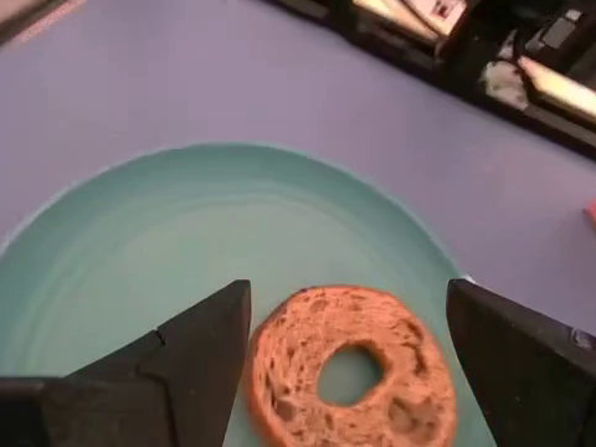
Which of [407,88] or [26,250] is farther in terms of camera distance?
[407,88]

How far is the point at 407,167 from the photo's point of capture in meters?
0.337

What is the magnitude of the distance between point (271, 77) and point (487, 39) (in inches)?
8.64

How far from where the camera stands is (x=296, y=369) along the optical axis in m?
0.182

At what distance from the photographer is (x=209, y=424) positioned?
76 mm

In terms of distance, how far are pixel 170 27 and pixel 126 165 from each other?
0.197 m

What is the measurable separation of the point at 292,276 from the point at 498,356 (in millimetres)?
161

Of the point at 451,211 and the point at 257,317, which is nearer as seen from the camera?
the point at 257,317

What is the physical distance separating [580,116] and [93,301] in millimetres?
521

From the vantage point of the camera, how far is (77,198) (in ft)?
0.641

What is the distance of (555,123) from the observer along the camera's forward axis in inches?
16.97

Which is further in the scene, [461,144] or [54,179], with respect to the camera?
[461,144]

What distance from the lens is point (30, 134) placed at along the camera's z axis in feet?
0.816

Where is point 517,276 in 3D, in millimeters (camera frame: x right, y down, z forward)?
(169, 41, 302)

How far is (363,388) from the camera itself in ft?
0.672

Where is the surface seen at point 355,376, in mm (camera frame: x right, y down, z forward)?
(30, 80, 207)

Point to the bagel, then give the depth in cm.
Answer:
(353,365), 21.0 cm

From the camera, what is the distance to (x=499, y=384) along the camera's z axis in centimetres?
8.0
